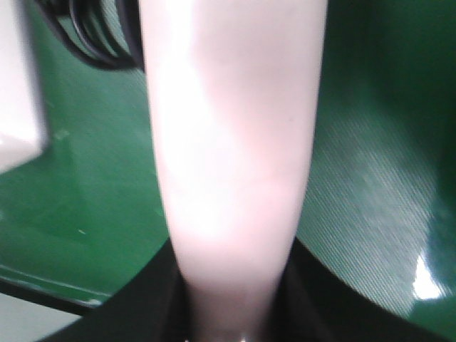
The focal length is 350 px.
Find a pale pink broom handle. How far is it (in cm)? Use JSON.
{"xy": [228, 142], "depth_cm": 7.9}
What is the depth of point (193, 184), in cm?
8.4
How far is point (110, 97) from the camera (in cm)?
16.0
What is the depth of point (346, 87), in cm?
13.6
